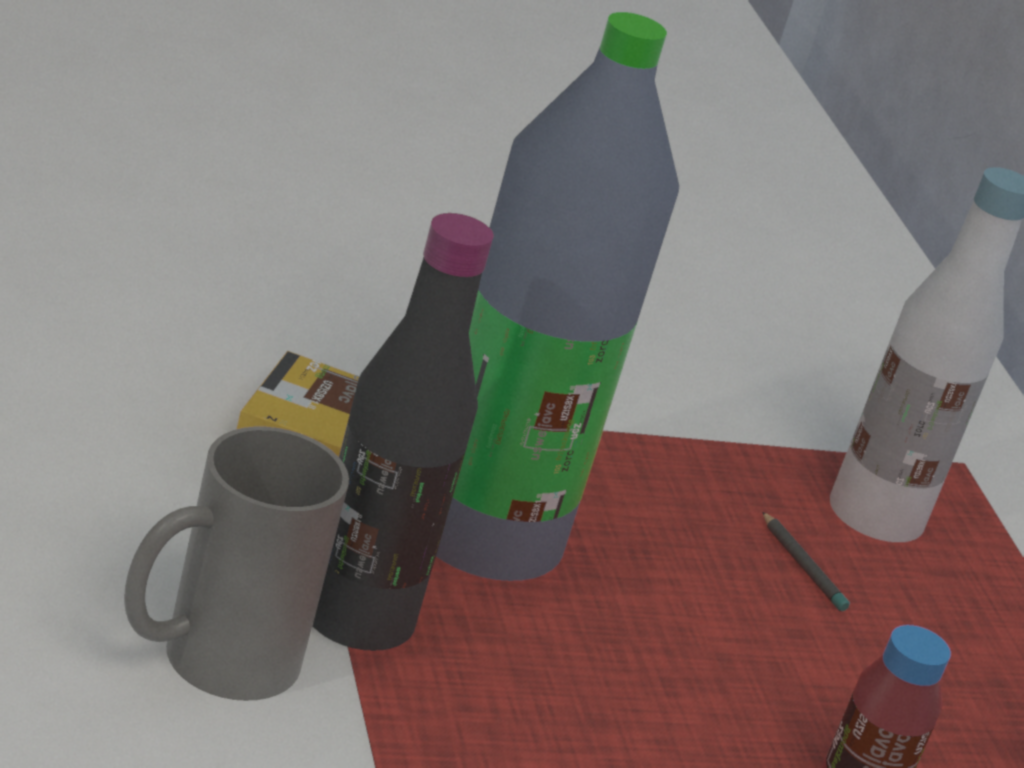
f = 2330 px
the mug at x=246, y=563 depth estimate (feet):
3.6
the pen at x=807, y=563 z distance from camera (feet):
4.4
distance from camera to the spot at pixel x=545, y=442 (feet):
4.0
